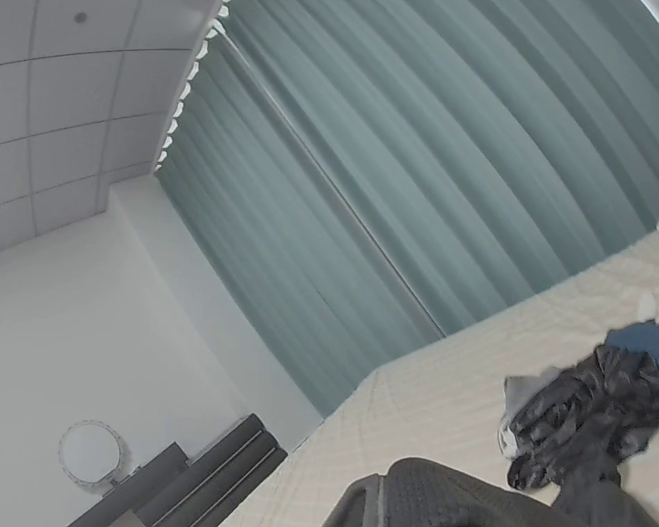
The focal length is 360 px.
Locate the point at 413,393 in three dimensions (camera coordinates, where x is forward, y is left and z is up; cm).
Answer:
(122.9, -29.8, -46.9)

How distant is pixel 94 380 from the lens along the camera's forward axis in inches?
99.91

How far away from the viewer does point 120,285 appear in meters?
3.016

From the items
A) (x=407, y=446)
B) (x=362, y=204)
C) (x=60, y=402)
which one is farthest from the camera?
(x=60, y=402)

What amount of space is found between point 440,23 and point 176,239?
8.860ft

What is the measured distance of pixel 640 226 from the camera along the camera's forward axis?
1.171 m

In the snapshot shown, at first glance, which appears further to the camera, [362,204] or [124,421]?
[124,421]

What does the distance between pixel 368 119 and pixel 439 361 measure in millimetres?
1250

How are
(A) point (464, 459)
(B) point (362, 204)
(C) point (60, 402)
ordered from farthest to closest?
1. (C) point (60, 402)
2. (B) point (362, 204)
3. (A) point (464, 459)

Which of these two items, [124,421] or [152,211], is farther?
[152,211]

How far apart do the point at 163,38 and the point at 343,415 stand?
2.538 meters

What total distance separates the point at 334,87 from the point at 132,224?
2.184 metres

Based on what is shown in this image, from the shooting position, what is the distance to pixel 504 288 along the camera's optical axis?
5.451ft

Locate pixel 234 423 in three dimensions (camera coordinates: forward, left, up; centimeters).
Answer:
(289.9, 84.0, -134.1)

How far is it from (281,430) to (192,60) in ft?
9.768

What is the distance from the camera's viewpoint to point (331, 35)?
1.755m

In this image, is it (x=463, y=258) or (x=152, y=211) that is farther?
(x=152, y=211)

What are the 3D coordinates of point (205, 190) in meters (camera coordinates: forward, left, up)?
(2.904, 1.017, 0.599)

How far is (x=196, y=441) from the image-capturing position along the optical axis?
2675mm

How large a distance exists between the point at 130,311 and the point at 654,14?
12.531 feet

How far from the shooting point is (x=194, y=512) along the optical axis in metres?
2.178

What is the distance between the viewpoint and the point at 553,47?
116.9cm

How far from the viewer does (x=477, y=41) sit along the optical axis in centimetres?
134.9
